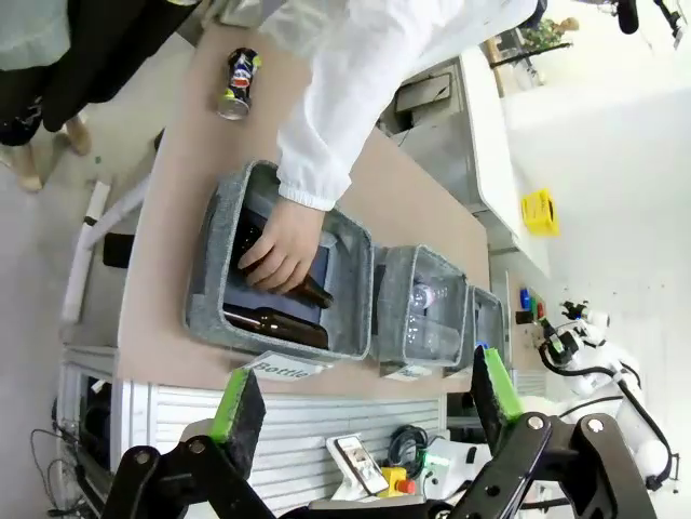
1. Distance of the crushed dark silver can at pixel [238, 79] from the lens? Answer in a sentence.
It's about 0.51 m away.
2. Distance of point [39, 220] from the lens? Answer in a sentence.
It's about 1.03 m away.
3. Distance of point [596, 237] from the lens? Answer in a sentence.
It's about 3.18 m away.
4. Distance of point [232, 141] from the lens? Answer in a sentence.
It's about 0.55 m away.
5. Distance of point [596, 260] from the lens? Answer in a sentence.
It's about 3.16 m away.
6. Distance of point [405, 211] from the lens? Answer in a sentence.
It's about 0.93 m away.
7. What distance separates point [507, 182] from the camera? Answer in a sentence.
Its depth is about 1.84 m.
8. how far away is point [600, 221] from the camera in this shot
Tell me briefly.
Approximately 3.12 m.
